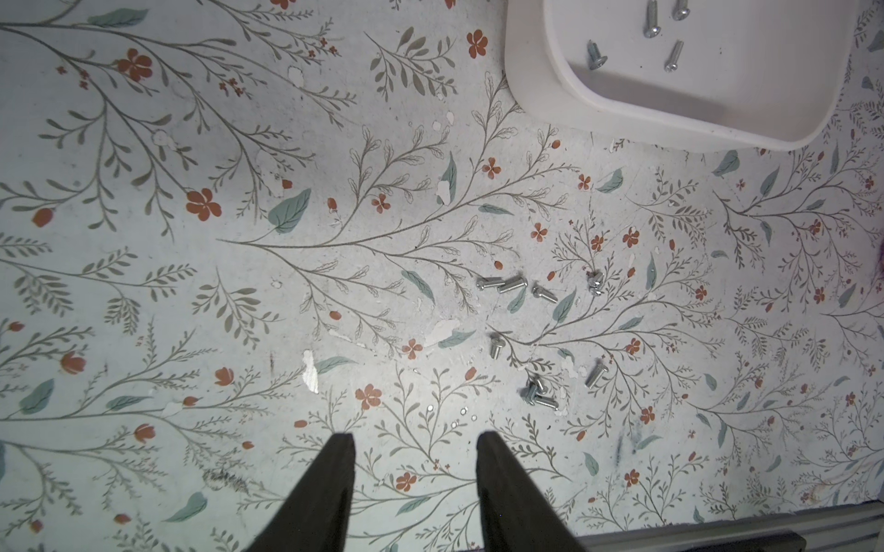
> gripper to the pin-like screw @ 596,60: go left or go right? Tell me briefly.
Right, as far as I can tell.
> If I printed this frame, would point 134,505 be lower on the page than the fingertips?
Yes.
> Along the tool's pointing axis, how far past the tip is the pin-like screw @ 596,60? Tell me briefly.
Around 8.2 inches to go.
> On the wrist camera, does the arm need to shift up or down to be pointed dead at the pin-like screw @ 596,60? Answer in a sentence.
I'd say up.
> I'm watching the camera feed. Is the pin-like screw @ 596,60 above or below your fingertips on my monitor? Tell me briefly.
The pin-like screw @ 596,60 appears above the fingertips in the image.
